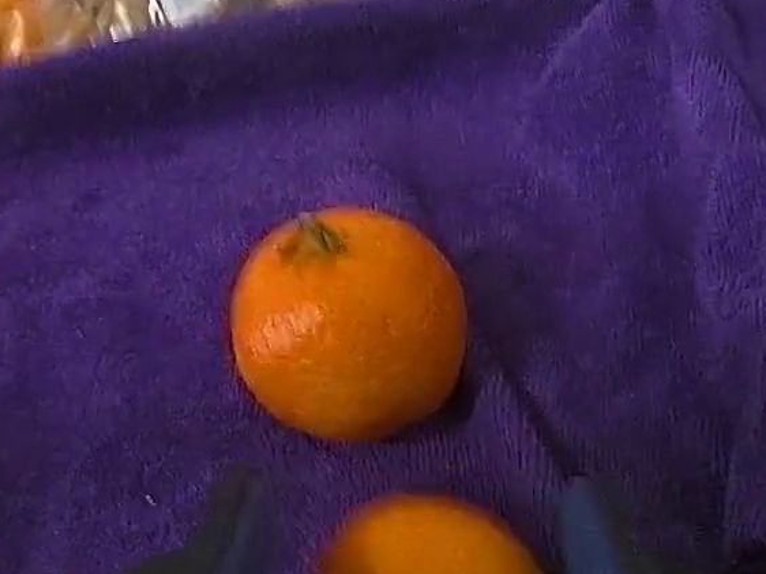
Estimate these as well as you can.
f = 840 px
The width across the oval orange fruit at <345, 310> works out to 1.7 in.
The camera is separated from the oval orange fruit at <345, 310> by 5.5 in.
